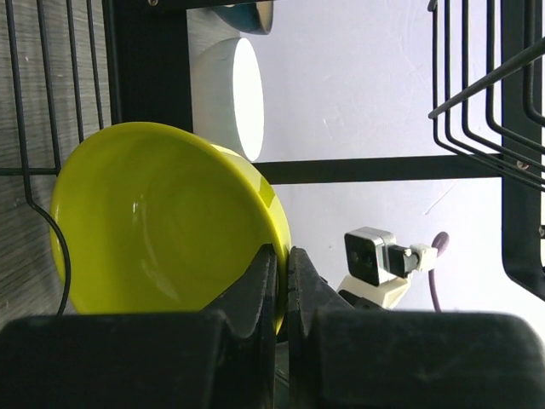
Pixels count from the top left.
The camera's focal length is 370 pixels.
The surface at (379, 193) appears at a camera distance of 26 in.
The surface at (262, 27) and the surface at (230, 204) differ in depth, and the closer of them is the surface at (230, 204).
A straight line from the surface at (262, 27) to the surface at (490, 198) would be 19 in long.
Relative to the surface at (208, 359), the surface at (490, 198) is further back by 23 in.
